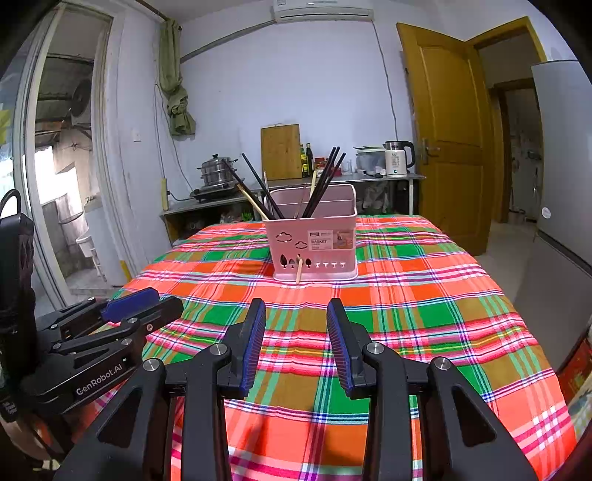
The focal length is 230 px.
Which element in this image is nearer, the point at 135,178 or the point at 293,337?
the point at 293,337

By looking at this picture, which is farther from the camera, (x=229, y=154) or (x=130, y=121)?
(x=229, y=154)

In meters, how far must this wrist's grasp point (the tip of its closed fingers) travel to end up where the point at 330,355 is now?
0.136

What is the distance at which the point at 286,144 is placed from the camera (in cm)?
164.7

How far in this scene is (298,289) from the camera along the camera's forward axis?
35.9cm

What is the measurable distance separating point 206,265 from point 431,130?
1.657 m

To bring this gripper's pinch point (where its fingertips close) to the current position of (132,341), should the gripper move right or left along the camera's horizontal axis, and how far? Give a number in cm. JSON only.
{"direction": "left", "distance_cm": 9.1}

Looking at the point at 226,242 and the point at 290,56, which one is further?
the point at 290,56

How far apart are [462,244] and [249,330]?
6.894ft

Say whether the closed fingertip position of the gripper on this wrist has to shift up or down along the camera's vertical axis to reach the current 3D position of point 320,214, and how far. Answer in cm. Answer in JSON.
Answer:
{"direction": "up", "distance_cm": 9.3}

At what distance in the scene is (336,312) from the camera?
0.343 ft

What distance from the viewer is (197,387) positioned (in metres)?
0.057

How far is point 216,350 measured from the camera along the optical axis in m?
0.075

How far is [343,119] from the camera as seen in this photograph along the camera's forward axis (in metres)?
1.584

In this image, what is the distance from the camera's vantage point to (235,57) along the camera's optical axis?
1.384m

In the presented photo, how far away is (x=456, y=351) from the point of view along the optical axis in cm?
18.8

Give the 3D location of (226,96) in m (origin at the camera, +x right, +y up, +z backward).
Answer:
(-0.569, 1.270, -1.538)

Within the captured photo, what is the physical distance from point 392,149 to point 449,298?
1.301 meters

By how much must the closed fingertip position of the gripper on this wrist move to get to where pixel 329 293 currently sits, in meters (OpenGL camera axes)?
(0.052, -0.031, -0.207)

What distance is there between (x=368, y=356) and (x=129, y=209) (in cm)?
155.0

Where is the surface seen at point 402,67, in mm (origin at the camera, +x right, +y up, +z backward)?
(929, 1553, -1320)

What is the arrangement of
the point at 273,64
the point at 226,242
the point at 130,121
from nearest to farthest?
the point at 226,242 < the point at 130,121 < the point at 273,64

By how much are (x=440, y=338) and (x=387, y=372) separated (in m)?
0.214

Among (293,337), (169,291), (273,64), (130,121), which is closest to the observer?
(293,337)

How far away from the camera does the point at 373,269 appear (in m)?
0.382

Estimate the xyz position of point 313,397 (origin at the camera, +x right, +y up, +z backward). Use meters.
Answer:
(0.018, -0.142, -0.183)

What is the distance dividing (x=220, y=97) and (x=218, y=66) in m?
0.330
